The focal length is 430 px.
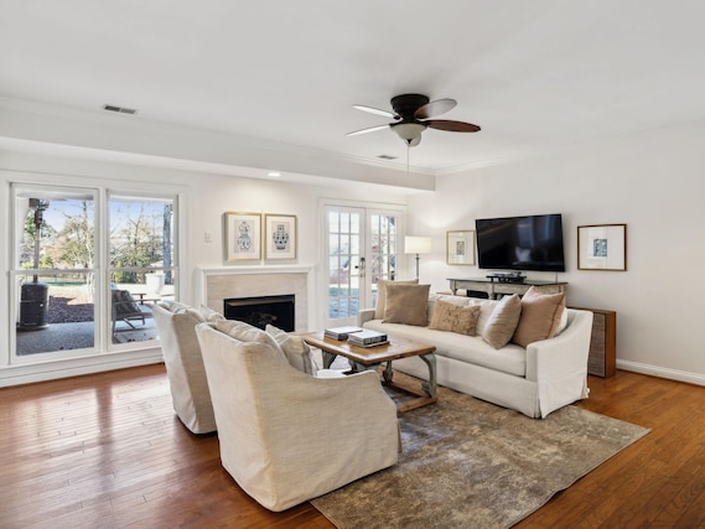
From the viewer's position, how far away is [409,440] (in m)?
2.98

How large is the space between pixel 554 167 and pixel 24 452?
571cm

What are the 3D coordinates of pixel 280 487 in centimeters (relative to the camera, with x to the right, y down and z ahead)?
(-36, 112, 219)

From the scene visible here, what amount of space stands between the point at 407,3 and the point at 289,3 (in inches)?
23.4

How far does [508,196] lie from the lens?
5765 millimetres

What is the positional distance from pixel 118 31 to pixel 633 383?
510cm

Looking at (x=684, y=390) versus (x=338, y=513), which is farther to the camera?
(x=684, y=390)

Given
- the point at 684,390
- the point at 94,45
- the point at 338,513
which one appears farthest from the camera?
the point at 684,390

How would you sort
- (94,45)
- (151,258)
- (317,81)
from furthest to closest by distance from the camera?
(151,258) > (317,81) > (94,45)

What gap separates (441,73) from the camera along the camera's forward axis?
9.95 feet

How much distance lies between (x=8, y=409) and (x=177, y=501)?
233 cm

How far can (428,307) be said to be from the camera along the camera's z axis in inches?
190

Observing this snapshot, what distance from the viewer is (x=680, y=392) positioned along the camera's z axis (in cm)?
396

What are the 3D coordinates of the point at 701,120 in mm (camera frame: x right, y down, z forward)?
(3296, -1356, 4031)

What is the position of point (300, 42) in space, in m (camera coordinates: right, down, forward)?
(-0.31, -1.33, 2.62)

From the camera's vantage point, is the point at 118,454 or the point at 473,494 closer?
the point at 473,494

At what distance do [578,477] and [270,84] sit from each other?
3.32m

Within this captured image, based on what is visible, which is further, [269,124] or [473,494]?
[269,124]

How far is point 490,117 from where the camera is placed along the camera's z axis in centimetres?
402

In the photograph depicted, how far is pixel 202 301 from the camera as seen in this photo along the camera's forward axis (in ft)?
17.3

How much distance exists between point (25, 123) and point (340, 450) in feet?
12.2

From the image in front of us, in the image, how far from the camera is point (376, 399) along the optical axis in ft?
8.23

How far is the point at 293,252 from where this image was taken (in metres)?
6.04
